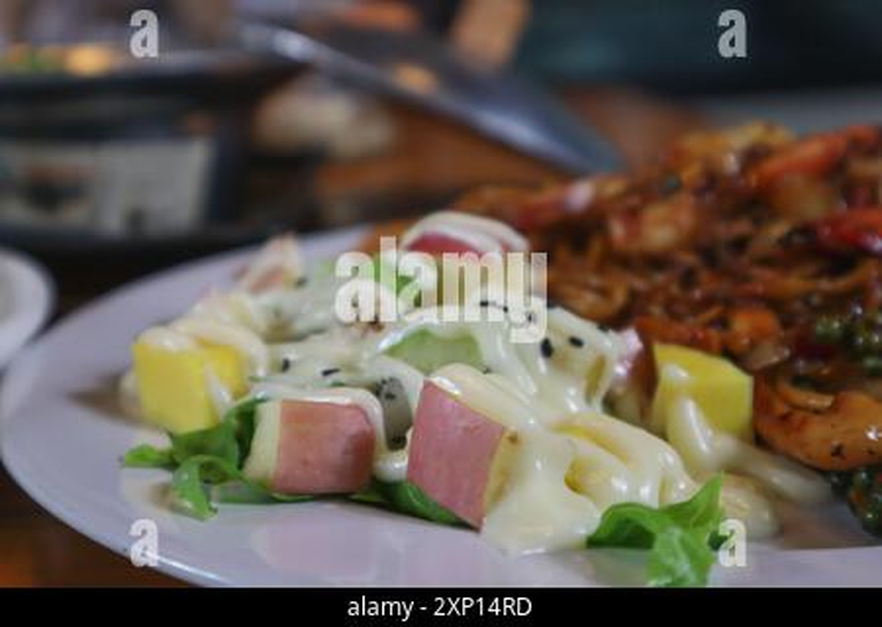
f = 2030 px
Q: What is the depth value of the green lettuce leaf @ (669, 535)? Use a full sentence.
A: Seen from the camera, the green lettuce leaf @ (669, 535) lies at a depth of 34.9 centimeters.
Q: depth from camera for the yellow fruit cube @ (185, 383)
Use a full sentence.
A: The picture puts the yellow fruit cube @ (185, 383) at a depth of 41.9 centimeters.
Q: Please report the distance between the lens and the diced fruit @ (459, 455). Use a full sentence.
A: From the look of it, the diced fruit @ (459, 455) is 37.6 centimeters from the camera.
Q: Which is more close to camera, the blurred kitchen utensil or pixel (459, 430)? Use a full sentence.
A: Comparing how far the blurred kitchen utensil and pixel (459, 430) are from the camera, the nearer is pixel (459, 430).
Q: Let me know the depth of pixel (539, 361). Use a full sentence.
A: The range from the camera to pixel (539, 361) is 40.7 centimeters.
